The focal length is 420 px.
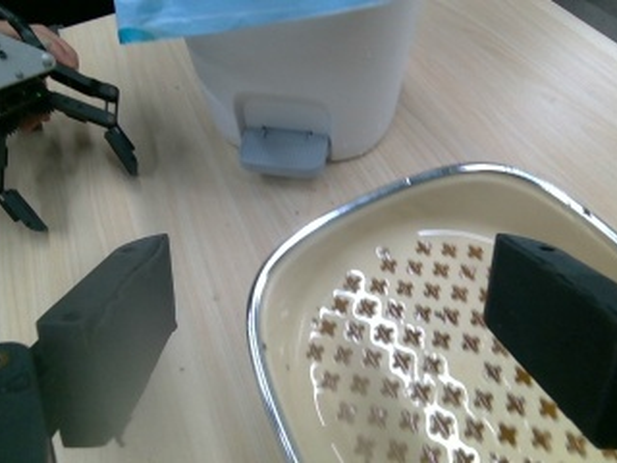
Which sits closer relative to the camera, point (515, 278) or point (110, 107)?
point (515, 278)

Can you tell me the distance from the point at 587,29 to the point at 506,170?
377 millimetres

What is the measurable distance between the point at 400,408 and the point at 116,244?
25.1 centimetres

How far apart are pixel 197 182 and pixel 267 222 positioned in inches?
2.92

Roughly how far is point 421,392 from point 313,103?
21.1cm

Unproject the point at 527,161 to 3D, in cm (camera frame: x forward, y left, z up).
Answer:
(34.8, -17.9, 5.8)

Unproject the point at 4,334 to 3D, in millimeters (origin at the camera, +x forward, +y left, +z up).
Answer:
(281, 211, -72)

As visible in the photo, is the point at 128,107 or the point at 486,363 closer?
the point at 486,363

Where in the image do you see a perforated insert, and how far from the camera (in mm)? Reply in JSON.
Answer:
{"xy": [405, 348], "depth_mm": 166}

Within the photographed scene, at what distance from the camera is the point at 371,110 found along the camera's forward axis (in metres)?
0.313

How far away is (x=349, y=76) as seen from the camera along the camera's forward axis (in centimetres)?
27.5

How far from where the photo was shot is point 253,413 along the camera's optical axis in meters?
0.250

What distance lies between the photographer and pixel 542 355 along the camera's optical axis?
0.082 meters

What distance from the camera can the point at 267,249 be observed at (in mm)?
311

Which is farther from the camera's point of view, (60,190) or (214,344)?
(60,190)

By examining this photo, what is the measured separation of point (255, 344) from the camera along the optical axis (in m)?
0.141

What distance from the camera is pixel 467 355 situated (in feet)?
0.537

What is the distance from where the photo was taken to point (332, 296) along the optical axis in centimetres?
17.9
